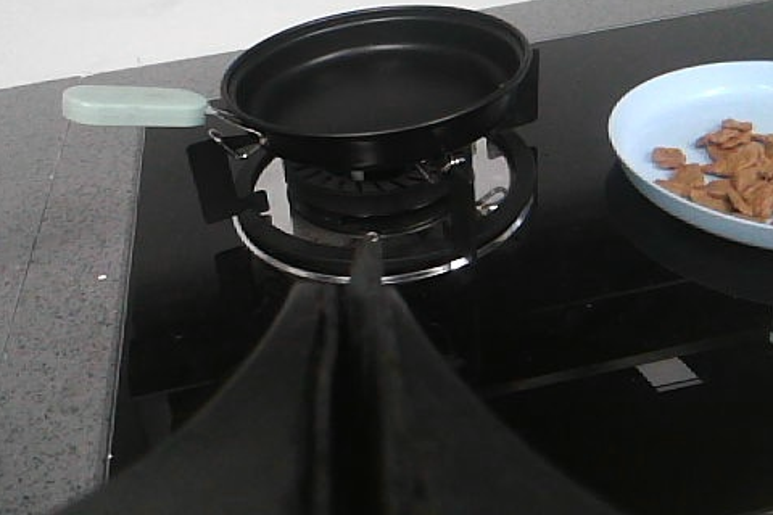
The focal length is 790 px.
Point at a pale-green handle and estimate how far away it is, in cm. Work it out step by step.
Location: (87, 103)
Endpoints: (63, 103), (204, 108)
Apparent size = √((204 − 63)² + (108 − 103)²) = 141 px
Actual size ≈ 6.1 cm
Depth = focal length × actual size / apparent size = 790 × 6.1 / 141 = 34.2 cm
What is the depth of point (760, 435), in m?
0.301
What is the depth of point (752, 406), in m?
0.312
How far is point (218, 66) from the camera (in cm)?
66.9
